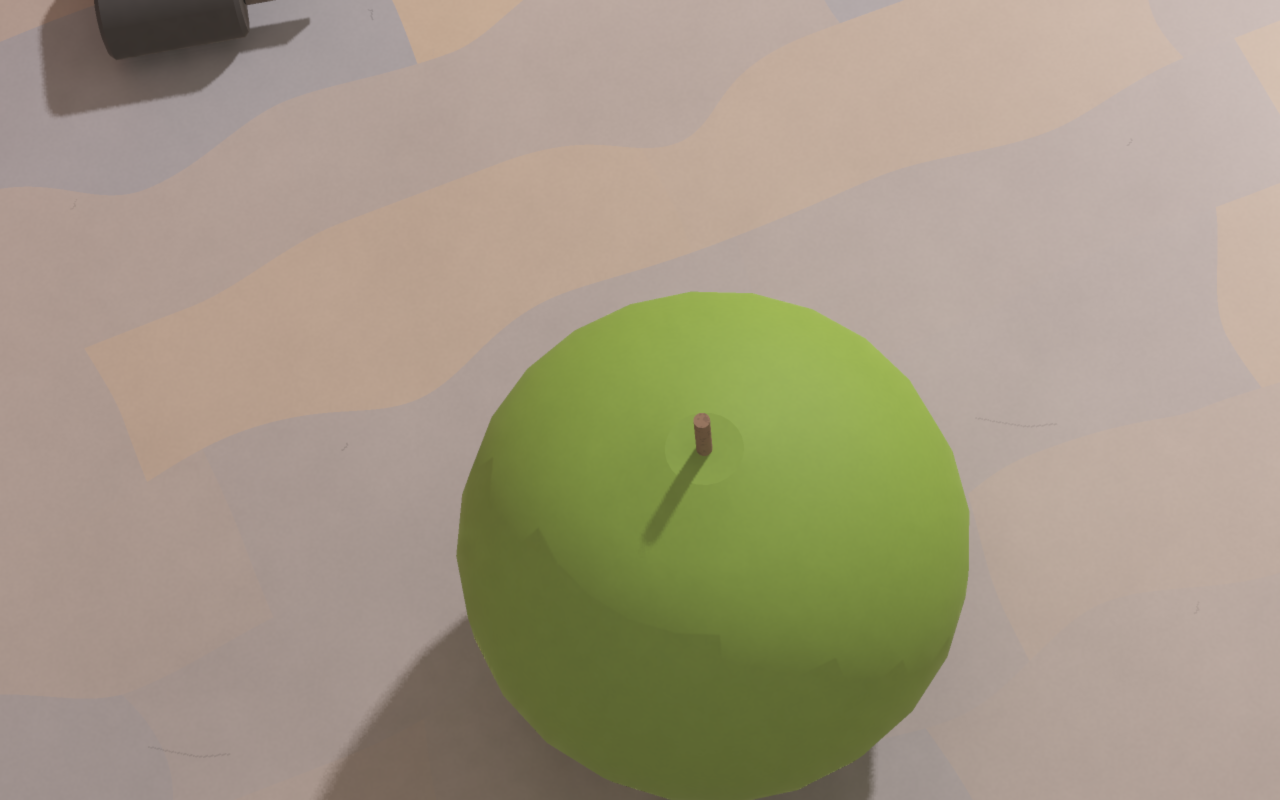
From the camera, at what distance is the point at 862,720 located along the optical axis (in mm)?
432

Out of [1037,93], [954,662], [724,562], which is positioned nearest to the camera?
[724,562]

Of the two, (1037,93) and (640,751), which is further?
(1037,93)

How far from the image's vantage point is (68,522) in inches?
19.97

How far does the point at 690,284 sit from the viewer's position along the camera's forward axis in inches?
20.50

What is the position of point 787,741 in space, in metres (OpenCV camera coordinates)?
(0.023, 0.053, 0.427)

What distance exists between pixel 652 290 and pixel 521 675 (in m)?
0.109

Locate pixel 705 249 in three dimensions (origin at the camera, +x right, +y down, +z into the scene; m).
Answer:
(0.012, -0.029, 0.524)

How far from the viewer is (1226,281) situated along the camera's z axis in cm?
51.4

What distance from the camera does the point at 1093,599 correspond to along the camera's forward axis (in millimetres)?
489

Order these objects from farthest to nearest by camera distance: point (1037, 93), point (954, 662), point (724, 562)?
point (1037, 93), point (954, 662), point (724, 562)

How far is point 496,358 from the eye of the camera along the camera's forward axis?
0.517 metres

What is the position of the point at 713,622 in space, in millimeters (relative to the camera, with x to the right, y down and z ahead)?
(11, 33, 416)

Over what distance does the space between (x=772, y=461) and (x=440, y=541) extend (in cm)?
10.0

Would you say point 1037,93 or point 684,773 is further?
point 1037,93

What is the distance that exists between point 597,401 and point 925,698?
9.4cm

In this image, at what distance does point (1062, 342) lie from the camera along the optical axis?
511 mm

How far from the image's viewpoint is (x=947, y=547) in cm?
43.5

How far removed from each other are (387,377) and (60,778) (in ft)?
0.309

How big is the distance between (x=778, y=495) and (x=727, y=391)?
0.062 ft

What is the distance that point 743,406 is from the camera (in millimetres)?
424

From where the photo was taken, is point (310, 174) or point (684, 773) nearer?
point (684, 773)

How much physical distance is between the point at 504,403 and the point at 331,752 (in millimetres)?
78
